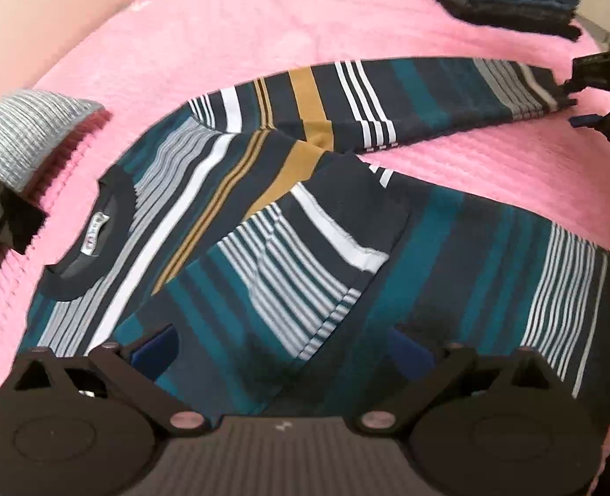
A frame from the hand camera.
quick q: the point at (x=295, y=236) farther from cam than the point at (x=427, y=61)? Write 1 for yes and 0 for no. 0
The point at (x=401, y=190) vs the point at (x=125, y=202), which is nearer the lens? I'd say the point at (x=401, y=190).
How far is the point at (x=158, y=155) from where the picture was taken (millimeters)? 351 mm or so.
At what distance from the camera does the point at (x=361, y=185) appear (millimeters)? Looks like 277 mm.
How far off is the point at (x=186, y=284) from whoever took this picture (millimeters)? I'd say 270 mm.
